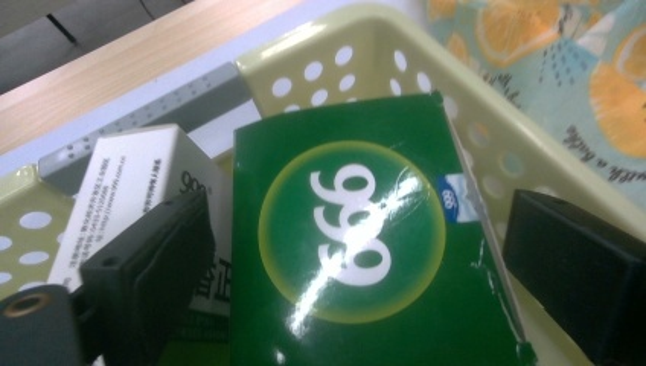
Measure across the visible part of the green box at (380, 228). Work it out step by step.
Physical size ≈ 7.3 cm
Edges: (234, 228), (482, 229)
Apparent size = √((482 - 234)² + (229 - 228)²) = 248 px
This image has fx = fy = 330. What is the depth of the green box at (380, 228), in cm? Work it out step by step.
Distance = focal length · physical size / apparent size = 330 · 7.3 / 248 = 9.7 cm
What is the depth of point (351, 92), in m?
0.157
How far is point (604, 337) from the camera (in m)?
0.060
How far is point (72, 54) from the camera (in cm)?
128.5
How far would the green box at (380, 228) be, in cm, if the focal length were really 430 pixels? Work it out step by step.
Distance = focal length · physical size / apparent size = 430 · 7.3 / 248 = 12.7 cm
